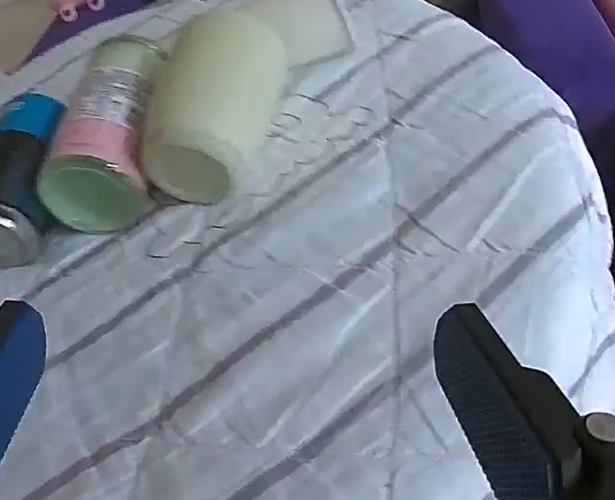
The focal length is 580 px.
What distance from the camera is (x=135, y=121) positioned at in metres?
0.34

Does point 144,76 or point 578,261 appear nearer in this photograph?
point 578,261

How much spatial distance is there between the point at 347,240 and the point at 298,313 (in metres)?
0.05

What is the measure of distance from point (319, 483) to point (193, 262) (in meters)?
0.14

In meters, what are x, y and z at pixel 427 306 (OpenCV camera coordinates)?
(0.054, 0.026, 0.261)

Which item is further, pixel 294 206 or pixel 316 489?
pixel 294 206

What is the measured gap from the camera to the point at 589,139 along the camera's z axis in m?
0.58

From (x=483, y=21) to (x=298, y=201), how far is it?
536 mm

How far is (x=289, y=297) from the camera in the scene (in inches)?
11.14

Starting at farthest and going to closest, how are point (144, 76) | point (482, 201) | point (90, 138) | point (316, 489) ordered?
1. point (144, 76)
2. point (90, 138)
3. point (482, 201)
4. point (316, 489)

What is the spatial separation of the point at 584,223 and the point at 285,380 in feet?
0.56

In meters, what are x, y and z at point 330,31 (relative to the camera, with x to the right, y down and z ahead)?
(0.017, -0.144, 0.370)

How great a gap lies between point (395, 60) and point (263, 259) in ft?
0.59

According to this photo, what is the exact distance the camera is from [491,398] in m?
0.10

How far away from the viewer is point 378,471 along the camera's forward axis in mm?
219

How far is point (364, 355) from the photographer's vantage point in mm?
253

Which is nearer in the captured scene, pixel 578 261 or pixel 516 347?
pixel 516 347

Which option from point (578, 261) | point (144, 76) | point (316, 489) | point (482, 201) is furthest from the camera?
point (144, 76)

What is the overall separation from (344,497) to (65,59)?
48.4 cm

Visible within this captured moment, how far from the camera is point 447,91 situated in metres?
0.35

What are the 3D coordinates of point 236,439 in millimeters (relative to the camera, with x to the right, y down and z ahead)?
(-28, 81, 240)

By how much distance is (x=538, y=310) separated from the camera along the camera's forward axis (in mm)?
250

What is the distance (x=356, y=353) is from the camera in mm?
255
